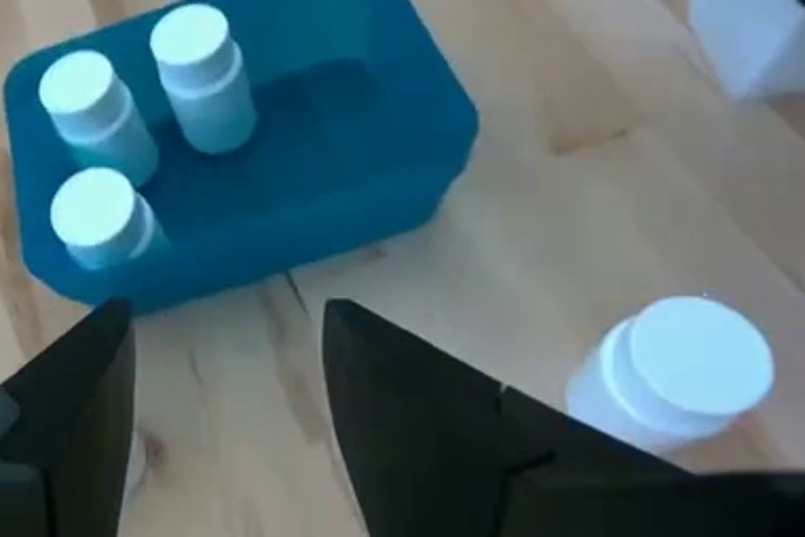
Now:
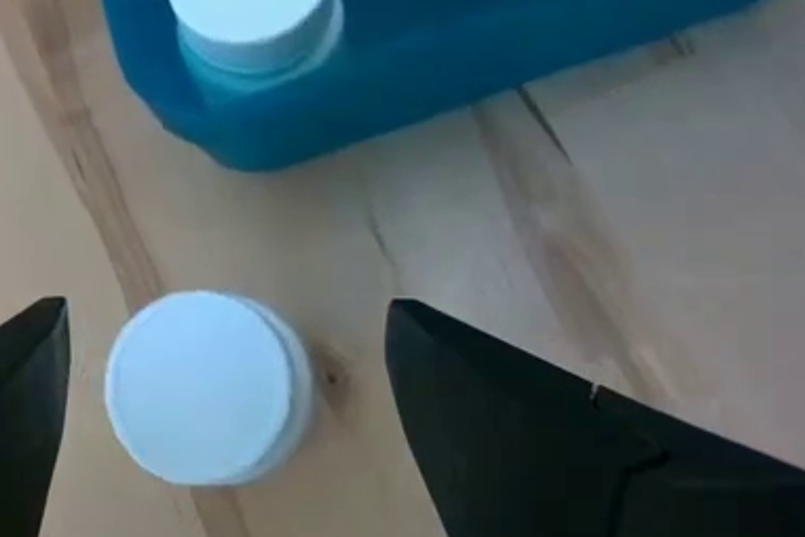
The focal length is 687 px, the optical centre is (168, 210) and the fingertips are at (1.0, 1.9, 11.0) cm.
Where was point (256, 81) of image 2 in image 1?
[99, 264]
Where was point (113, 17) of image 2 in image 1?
[23, 227]
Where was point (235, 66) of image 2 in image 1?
[85, 257]
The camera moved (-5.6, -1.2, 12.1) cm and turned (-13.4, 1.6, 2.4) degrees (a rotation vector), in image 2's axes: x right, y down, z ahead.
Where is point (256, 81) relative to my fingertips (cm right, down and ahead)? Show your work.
Same point in image 1: (99, 264)
Lens distortion: small
Corrected for the turn = (99, 264) rotated by (13.4, -1.6, -2.4) degrees = (78, 106)
Shift in x = 78 - 256 = -178 px
Pixels from centre = 78 - 168 = -90 px
Depth = (focal length * move right - pixels from centre * move ahead) / shift = (687 * (-5.6) - (-90) * 12.1) / (-178) = (-3847.2 - (-1089)) / (-178) = -2758.2 / (-178) = 15.5 cm
Right of the camera = (x - centre x) * depth / focal length = (256 - 168) * 15.5 / 687 = 2.0 cm
Down from the camera = (y - centre y) * depth / focal length = (81 - 210) * 15.5 / 687 = -2.9 cm
From the fingertips = (right, down, depth) - fingertips = (2.0, -2.9, 15.5) - (1.0, 1.9, 11.0) = (1.0, -4.8, 4.5) cm
Is that point where the fingertips would close? no
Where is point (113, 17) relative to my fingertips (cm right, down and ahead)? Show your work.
Same point in image 1: (23, 227)
Lens distortion: small
Corrected for the turn = (23, 227) rotated by (13.4, -1.6, -2.4) degrees = (-3, 71)
Shift in x = -3 - 113 = -116 px
Pixels from centre = -3 - 168 = -171 px
Depth = (focal length * move right - pixels from centre * move ahead) / shift = (687 * (-5.6) - (-171) * 12.1) / (-116) = (-3847.2 - (-2069.1)) / (-116) = -1778.1 / (-116) = 15.3 cm
Right of the camera = (x - centre x) * depth / focal length = (113 - 168) * 15.3 / 687 = -1.2 cm
Down from the camera = (y - centre y) * depth / focal length = (17 - 210) * 15.3 / 687 = -4.3 cm
From the fingertips = (right, down, depth) - fingertips = (-1.2, -4.3, 15.3) - (1.0, 1.9, 11.0) = (-2.2, -6.2, 4.3) cm
Is that point where the fingertips would close? no
